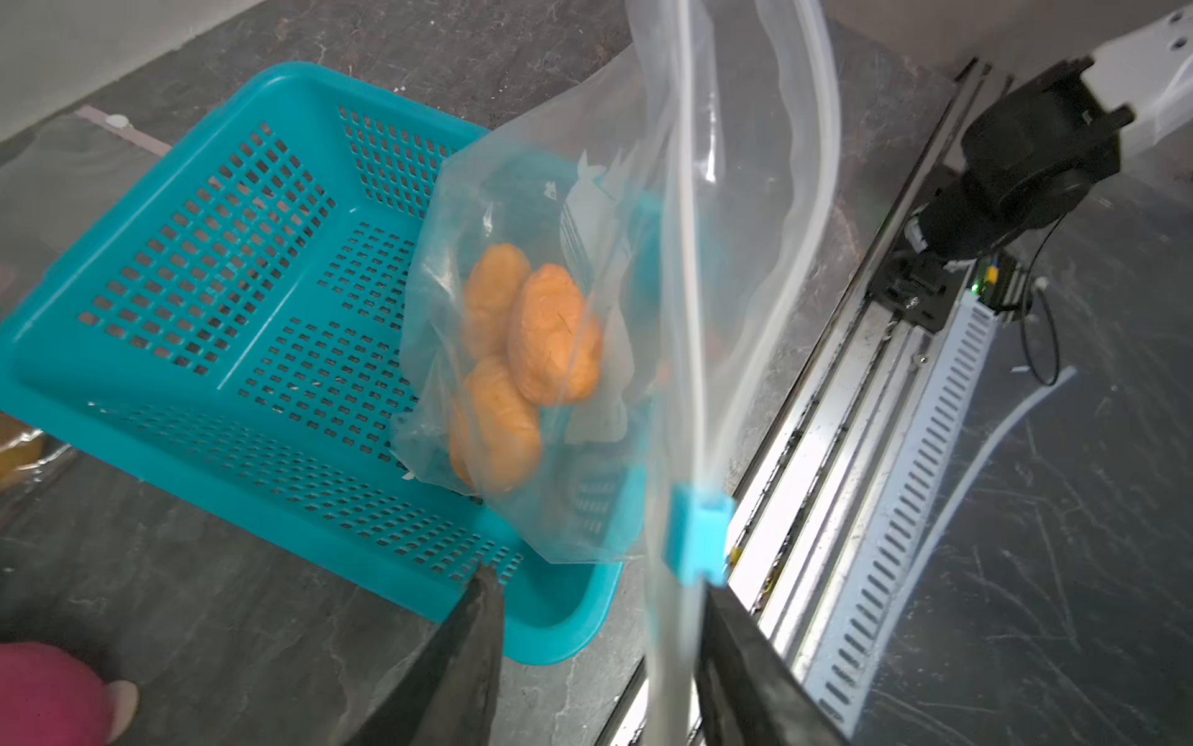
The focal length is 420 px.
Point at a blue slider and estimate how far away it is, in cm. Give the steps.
Position in the image: (701, 539)
Edge pixels: (667, 531), (727, 539)
Size in pixels = √((727 - 667)² + (539 - 531)²) = 61 px
Physical size ≈ 1.1 cm
Depth = focal length × physical size / size in pixels = 420 × 1.1 / 61 = 7.6 cm
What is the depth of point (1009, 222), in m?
0.34
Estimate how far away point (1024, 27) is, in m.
0.51
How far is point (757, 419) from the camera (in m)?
0.34
